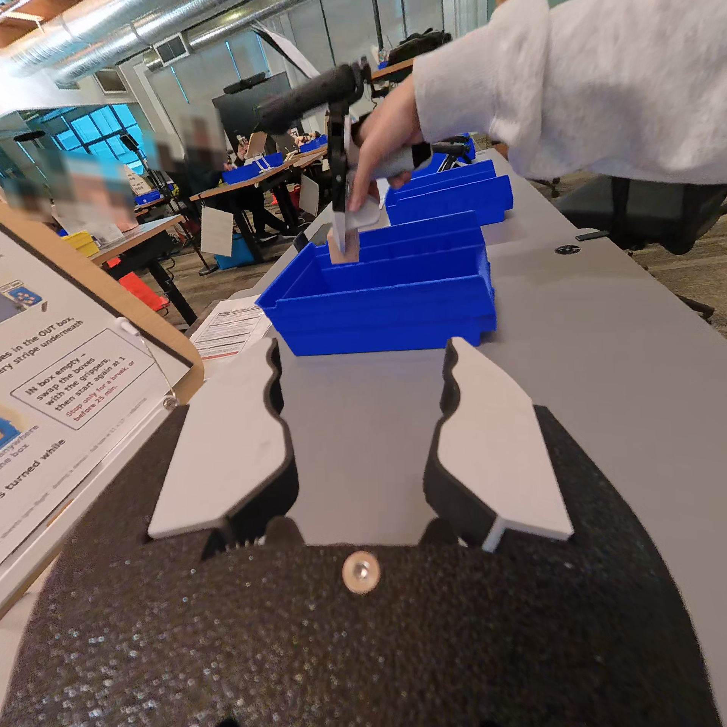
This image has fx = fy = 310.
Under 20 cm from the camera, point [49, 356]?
No
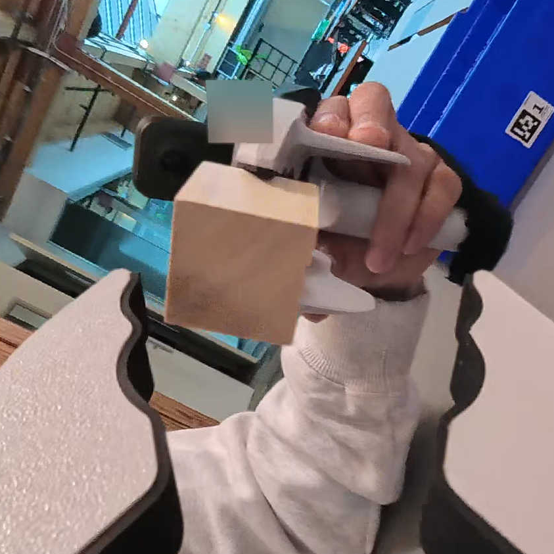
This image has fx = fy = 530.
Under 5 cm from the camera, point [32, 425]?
No
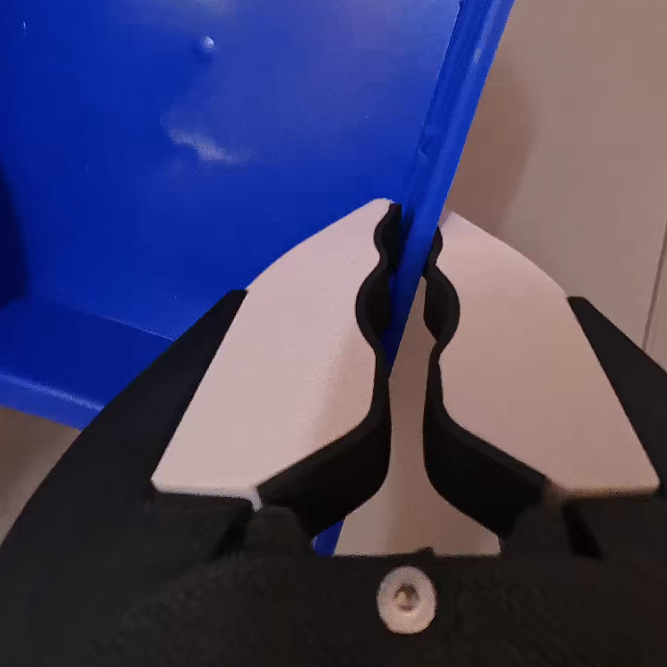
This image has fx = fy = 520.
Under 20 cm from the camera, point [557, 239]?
No
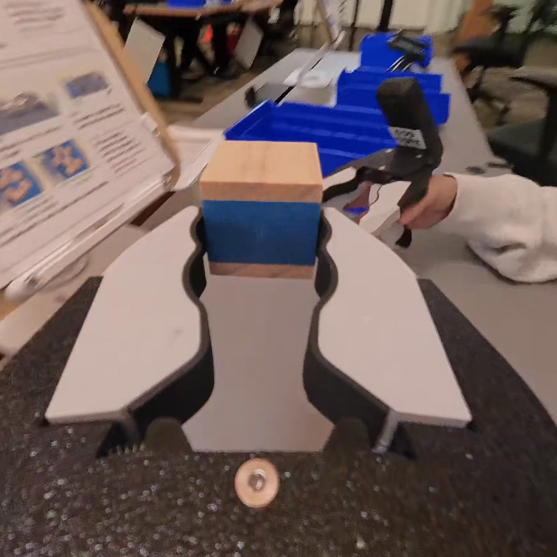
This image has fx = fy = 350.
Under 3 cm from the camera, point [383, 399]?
No
